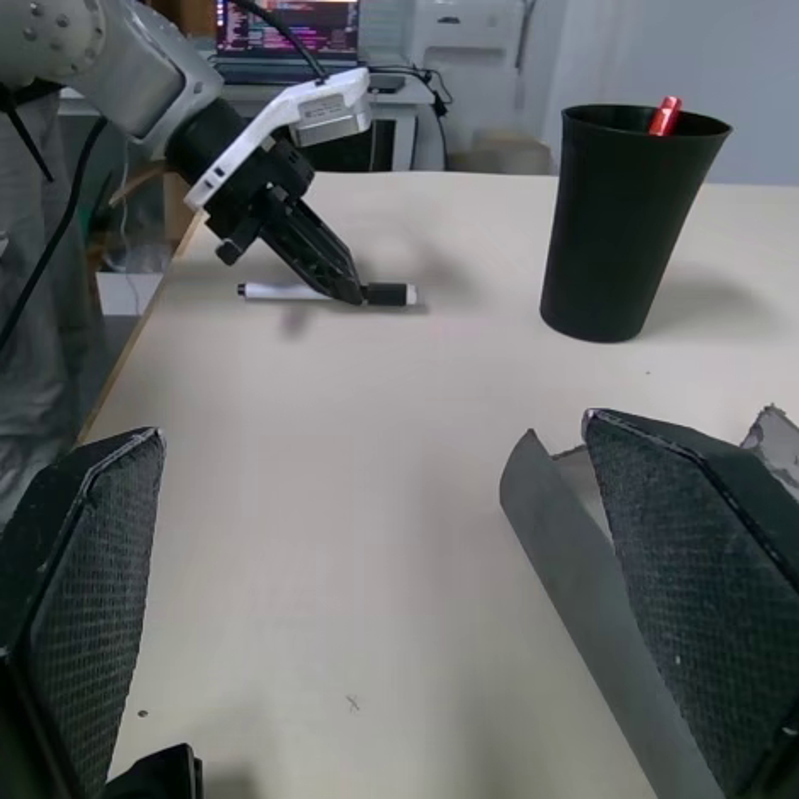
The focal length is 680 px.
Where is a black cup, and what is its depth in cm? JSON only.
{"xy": [628, 186], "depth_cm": 32.8}
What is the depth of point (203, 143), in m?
0.373
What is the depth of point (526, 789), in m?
0.172
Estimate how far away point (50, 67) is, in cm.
33.8
